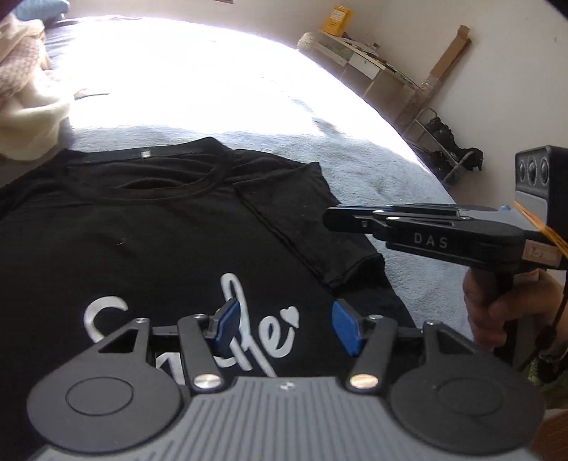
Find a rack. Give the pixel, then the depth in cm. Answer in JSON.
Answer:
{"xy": [443, 145], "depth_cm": 127.6}

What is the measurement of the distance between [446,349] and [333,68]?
6.239 ft

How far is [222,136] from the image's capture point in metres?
0.33

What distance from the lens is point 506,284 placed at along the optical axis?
0.14 meters

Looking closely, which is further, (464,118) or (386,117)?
(386,117)

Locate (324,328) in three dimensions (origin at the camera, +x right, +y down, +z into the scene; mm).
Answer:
(32, 69, 210)

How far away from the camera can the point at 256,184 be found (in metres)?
0.28

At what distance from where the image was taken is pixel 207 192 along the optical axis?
246 millimetres

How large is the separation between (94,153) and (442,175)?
1580 millimetres

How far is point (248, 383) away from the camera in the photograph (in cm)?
6.1

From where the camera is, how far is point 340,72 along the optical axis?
147.1 cm

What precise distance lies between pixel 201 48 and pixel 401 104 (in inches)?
56.12

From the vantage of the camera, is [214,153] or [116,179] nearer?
[116,179]

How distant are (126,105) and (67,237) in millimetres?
240

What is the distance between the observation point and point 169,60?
0.43m

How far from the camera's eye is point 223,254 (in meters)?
0.21

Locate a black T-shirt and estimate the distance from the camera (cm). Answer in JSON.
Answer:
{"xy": [142, 227], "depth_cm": 19.2}

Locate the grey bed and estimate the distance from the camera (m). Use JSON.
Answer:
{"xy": [372, 156], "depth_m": 0.506}

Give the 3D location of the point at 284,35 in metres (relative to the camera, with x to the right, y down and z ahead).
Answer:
(-0.003, -1.504, 1.484)

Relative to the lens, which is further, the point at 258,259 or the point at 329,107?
the point at 329,107
